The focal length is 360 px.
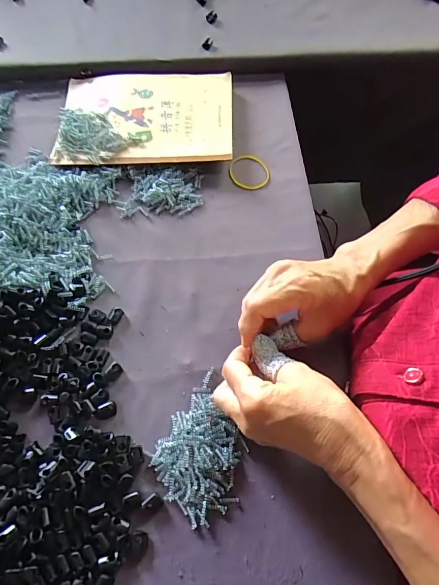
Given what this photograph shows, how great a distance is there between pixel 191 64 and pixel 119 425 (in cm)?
43.4

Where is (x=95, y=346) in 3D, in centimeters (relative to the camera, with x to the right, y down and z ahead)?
(-11.5, 5.0, 33.6)

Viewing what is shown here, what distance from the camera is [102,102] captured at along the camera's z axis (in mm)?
452

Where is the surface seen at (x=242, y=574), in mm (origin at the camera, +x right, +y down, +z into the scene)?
(17, 212, 273)

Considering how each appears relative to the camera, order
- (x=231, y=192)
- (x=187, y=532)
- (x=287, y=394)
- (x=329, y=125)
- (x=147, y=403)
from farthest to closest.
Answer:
(x=329, y=125)
(x=231, y=192)
(x=147, y=403)
(x=187, y=532)
(x=287, y=394)

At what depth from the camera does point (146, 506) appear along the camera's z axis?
0.938 feet

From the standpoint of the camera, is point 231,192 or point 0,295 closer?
point 0,295

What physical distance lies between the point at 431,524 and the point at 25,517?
0.28m

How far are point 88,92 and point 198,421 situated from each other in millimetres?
423

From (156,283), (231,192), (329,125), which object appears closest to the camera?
(156,283)

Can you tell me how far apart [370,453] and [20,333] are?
0.30 m

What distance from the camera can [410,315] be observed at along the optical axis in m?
0.28

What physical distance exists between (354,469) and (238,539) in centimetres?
11.7

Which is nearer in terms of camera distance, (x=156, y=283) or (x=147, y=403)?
(x=147, y=403)

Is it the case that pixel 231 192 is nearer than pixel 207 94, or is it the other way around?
pixel 231 192

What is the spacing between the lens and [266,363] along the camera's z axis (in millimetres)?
291

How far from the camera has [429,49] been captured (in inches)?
19.97

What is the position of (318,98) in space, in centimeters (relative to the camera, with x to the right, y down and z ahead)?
(14.4, -28.3, 52.8)

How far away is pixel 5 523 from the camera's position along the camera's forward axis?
0.27 metres

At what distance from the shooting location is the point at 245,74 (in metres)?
0.49

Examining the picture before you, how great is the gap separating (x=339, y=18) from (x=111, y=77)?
0.34 metres

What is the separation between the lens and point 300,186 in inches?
16.24

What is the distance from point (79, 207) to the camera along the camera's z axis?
39.7cm
